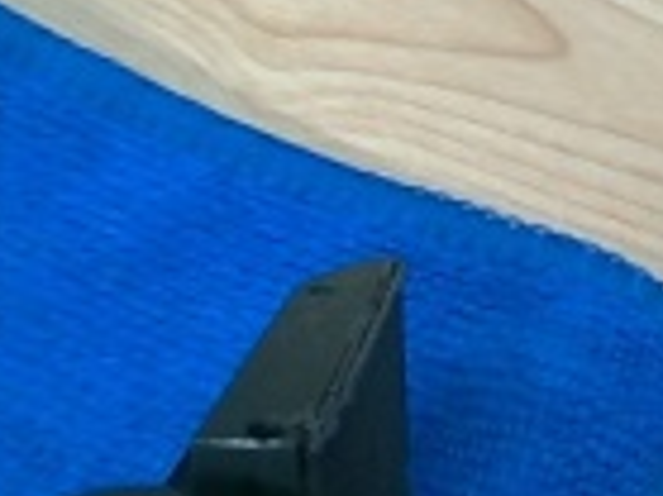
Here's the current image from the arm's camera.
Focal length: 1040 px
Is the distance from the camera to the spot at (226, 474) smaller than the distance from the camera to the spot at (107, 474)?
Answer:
Yes.
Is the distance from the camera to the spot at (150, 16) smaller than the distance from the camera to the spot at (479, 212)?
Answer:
No.
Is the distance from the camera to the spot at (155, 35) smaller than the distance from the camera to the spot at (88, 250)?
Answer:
No.
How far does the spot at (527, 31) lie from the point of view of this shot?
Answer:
14 cm.
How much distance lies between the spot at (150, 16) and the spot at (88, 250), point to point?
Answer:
5 cm.
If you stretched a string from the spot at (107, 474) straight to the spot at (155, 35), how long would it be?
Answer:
7 cm.
